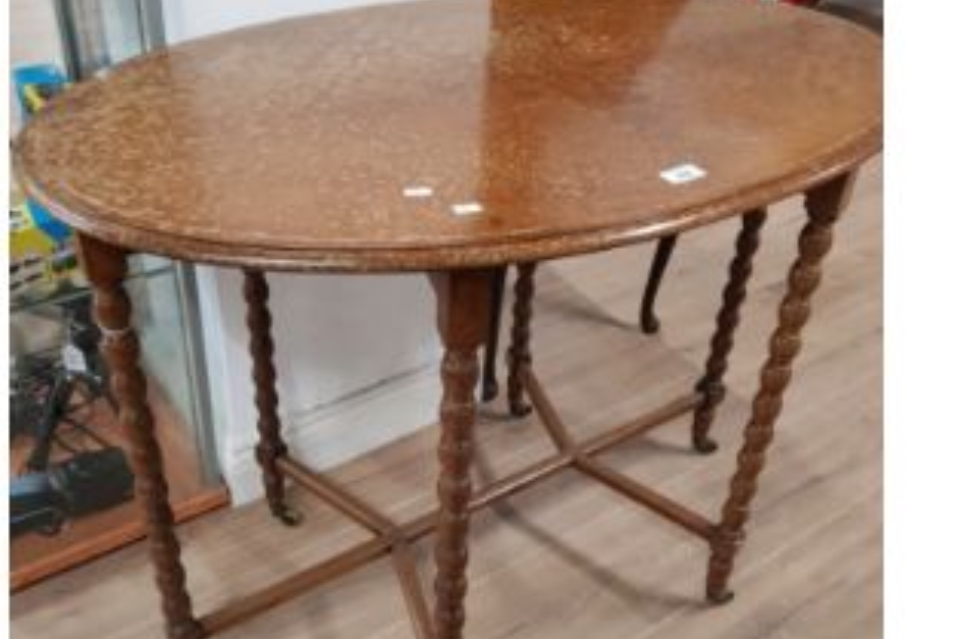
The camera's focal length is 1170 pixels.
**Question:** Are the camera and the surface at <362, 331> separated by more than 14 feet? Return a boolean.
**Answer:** false

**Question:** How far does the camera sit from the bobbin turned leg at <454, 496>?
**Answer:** about 4.7 feet

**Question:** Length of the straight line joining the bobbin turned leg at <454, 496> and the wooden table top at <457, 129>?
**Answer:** about 1.4 feet

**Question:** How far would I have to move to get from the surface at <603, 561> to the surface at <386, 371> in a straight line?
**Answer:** about 1.8 feet

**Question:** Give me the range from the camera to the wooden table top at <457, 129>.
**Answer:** about 4.5 feet

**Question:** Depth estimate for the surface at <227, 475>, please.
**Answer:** about 7.0 feet

